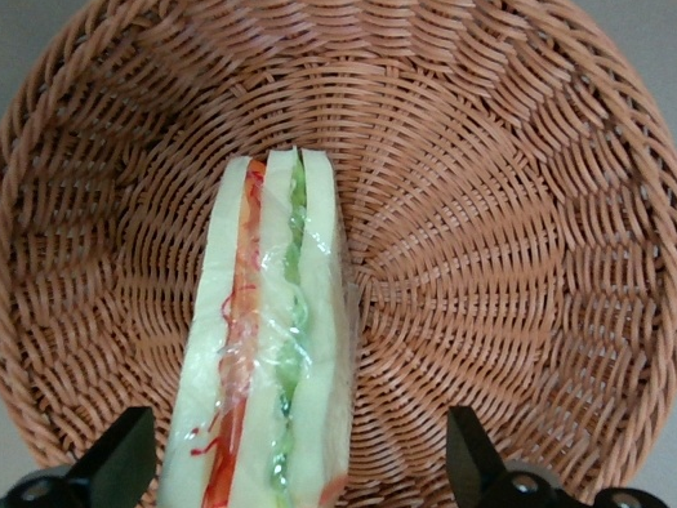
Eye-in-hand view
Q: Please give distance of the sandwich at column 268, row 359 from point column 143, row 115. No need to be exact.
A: About 14 centimetres.
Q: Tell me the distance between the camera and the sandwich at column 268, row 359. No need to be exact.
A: About 16 centimetres.
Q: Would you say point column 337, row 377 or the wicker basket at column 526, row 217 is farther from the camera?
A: The wicker basket at column 526, row 217.
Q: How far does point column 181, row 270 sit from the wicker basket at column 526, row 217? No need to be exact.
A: About 17 centimetres.
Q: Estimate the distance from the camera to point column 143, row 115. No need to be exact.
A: About 23 centimetres.
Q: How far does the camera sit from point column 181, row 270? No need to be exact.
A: About 25 centimetres.
